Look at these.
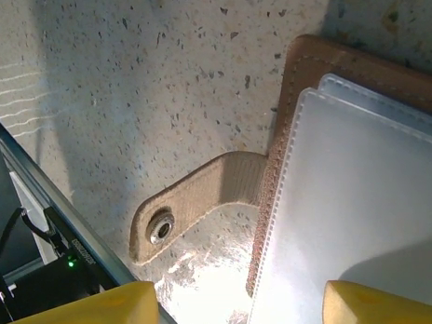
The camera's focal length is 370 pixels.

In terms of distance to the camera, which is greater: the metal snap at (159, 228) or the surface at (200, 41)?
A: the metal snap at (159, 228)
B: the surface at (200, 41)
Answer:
B
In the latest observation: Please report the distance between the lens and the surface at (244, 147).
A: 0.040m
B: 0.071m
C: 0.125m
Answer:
C
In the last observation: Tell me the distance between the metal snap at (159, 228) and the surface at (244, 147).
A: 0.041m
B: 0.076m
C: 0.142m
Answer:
A
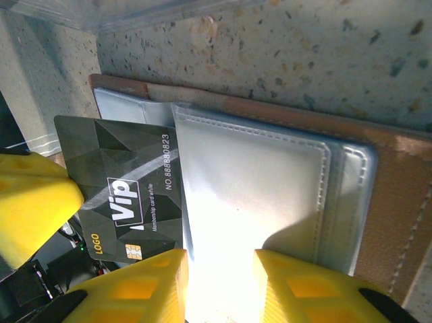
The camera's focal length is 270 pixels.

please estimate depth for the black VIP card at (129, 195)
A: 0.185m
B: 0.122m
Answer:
B
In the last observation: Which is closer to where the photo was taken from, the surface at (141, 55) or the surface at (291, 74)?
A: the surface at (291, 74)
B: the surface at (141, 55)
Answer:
A
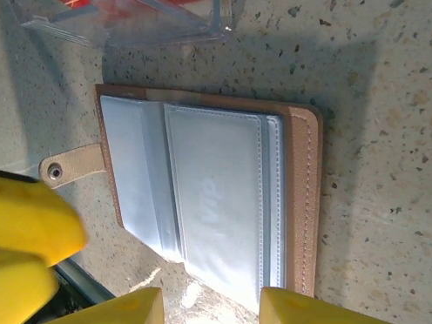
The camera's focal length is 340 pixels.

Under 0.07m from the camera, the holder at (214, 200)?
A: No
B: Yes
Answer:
A
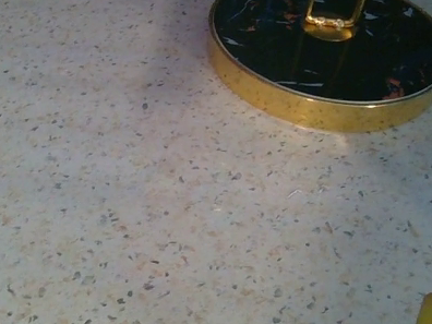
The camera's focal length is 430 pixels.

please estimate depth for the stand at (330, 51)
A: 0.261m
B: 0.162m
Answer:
A
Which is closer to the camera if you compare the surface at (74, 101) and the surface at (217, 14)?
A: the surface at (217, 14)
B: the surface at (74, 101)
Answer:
B
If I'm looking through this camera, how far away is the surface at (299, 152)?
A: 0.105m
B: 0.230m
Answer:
B
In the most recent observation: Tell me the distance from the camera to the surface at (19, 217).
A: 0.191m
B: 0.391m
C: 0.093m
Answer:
A
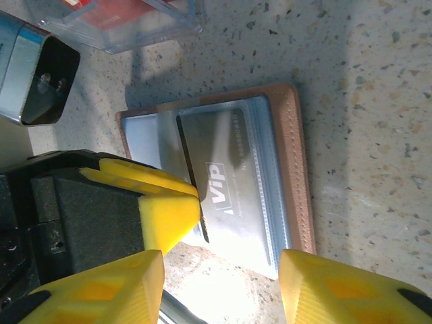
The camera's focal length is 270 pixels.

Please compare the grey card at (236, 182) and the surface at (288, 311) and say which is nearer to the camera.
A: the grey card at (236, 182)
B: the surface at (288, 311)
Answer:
B
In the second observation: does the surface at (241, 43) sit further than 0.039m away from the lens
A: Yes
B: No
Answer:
A
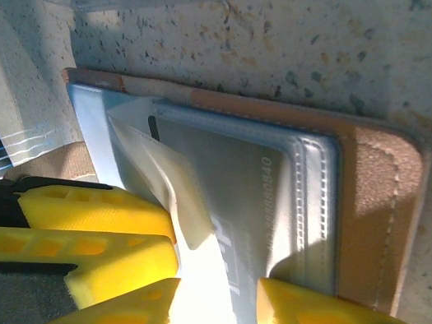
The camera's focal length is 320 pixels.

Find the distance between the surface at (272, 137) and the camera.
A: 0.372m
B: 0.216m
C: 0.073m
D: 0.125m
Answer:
C
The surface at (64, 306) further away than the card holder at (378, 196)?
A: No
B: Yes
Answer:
B
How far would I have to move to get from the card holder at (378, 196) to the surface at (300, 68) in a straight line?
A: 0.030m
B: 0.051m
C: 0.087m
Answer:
A
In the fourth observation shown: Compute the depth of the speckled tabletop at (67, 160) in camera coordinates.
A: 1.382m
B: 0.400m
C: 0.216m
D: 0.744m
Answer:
C
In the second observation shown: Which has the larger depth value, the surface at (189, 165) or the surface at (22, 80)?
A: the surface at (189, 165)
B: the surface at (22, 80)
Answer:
B
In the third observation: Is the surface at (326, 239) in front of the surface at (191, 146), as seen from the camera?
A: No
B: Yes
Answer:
B
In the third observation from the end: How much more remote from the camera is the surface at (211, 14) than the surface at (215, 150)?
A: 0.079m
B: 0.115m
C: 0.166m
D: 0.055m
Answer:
D
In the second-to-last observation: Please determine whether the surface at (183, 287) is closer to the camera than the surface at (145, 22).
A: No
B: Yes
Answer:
A
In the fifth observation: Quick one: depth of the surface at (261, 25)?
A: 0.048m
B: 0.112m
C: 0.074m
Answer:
B
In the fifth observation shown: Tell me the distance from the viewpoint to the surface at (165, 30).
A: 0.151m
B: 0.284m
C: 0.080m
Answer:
A
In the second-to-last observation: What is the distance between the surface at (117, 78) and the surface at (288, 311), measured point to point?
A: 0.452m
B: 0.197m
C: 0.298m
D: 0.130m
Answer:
B
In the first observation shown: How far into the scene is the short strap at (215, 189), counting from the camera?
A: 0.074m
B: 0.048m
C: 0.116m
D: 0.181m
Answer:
C
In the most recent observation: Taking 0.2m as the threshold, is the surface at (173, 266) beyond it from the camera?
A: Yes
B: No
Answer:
B
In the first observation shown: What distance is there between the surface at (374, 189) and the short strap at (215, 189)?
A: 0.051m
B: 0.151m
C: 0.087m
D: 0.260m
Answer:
A
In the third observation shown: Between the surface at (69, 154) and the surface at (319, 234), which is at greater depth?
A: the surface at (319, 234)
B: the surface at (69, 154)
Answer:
B
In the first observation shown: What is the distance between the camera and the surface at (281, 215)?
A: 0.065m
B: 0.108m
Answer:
B
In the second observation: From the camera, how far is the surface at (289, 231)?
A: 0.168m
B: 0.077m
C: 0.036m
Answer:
B
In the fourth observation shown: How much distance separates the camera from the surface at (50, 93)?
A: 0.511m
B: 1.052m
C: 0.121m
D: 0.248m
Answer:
D
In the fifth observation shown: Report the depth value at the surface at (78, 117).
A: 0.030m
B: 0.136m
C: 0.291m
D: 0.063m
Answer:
C
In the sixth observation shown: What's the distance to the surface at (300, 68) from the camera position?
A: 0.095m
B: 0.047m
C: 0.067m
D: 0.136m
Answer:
C
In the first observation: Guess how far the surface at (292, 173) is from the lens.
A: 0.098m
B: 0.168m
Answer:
A
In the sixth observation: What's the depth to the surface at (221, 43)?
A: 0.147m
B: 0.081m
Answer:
B
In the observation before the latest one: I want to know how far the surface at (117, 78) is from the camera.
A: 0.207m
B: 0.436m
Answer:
A
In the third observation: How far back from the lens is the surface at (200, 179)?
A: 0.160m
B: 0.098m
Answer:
A
